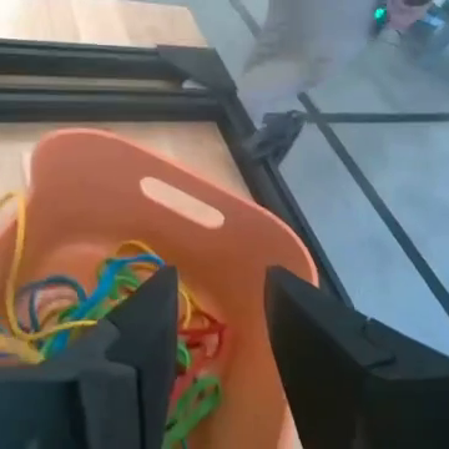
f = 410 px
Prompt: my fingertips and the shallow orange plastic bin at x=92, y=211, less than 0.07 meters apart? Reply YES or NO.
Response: NO.

